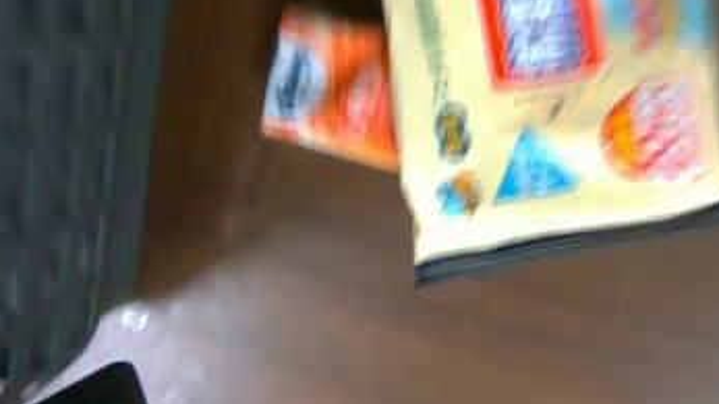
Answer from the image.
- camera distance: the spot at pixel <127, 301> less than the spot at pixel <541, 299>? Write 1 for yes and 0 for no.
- 0
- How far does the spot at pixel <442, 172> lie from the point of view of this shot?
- approximately 26.1 centimeters
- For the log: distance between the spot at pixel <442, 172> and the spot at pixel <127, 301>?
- approximately 19.9 centimeters
